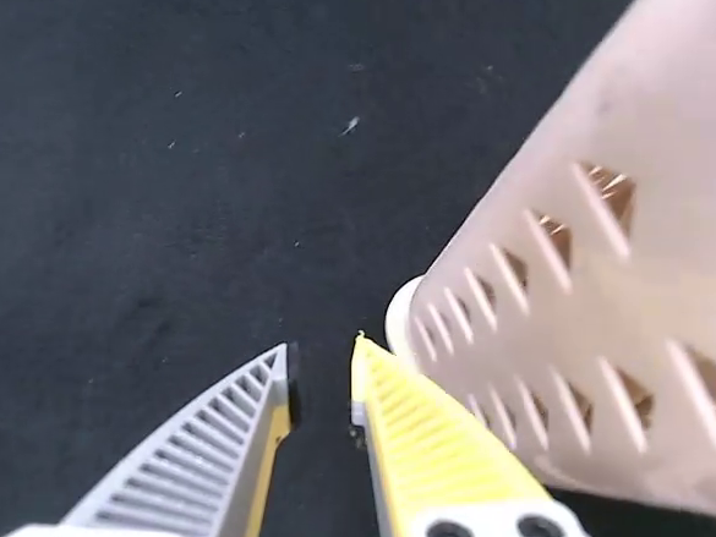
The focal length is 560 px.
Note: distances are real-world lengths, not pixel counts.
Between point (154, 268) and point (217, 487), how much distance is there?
0.120 meters

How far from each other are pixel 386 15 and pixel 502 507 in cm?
21.0

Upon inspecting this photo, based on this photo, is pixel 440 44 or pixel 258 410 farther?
pixel 440 44

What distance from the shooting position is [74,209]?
191 mm

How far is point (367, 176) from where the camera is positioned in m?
0.210

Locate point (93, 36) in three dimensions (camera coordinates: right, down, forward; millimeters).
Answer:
(-103, -90, 213)

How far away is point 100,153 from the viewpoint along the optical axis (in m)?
0.199

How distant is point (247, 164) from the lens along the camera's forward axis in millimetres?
206

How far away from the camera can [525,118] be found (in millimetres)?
227

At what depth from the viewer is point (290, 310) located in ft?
0.625

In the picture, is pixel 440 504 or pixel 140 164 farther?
pixel 140 164

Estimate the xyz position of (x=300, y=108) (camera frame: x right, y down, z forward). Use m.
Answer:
(-0.022, -0.062, 0.216)

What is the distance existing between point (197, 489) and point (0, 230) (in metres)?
0.149

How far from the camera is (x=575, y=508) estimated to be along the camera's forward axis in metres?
0.184

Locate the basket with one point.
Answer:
(592,290)

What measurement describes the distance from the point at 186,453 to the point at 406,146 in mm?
156

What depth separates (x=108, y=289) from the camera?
0.605ft
